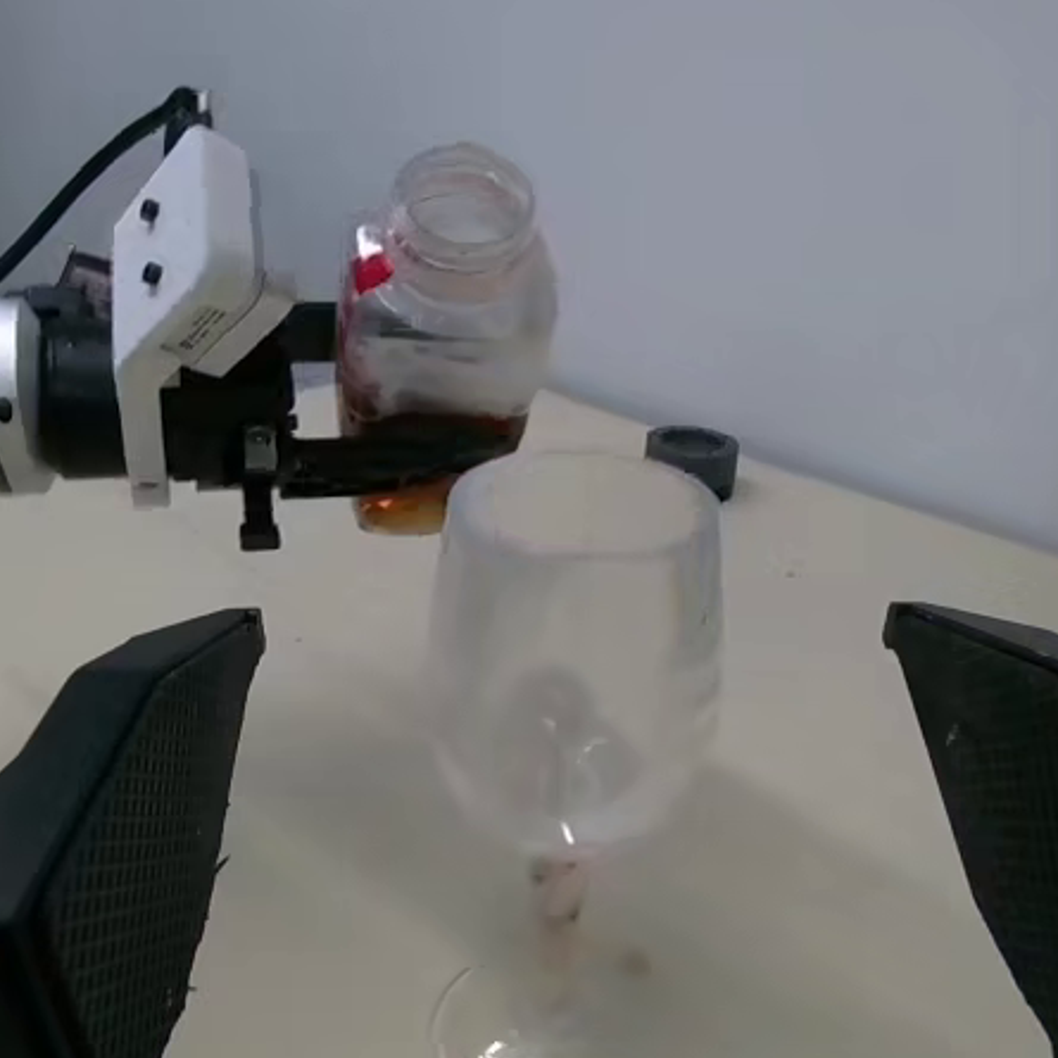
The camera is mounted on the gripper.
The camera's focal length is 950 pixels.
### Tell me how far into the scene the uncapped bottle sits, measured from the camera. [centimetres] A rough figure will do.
26 centimeters

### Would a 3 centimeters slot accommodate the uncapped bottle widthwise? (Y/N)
N

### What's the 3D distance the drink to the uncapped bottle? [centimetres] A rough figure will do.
6 centimeters

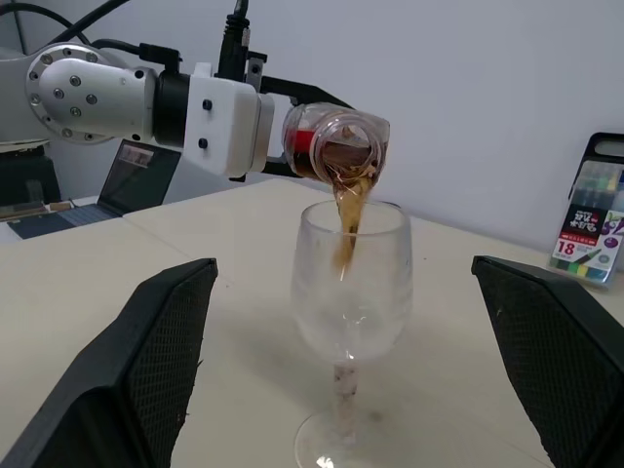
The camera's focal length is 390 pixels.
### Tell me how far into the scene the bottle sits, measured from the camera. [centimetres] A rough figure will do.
21 centimeters

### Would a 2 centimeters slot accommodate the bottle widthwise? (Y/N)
N

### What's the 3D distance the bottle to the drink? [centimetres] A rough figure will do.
4 centimeters

